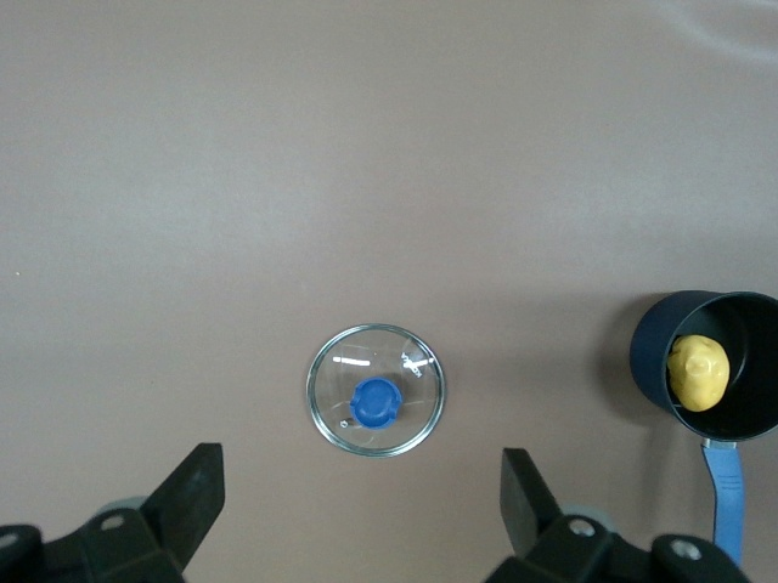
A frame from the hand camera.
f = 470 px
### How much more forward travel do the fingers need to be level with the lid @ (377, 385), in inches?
Approx. 14.4 inches

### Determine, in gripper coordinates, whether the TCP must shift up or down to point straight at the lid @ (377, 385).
Down

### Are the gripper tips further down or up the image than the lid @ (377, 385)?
Down

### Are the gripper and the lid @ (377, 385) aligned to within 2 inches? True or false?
False

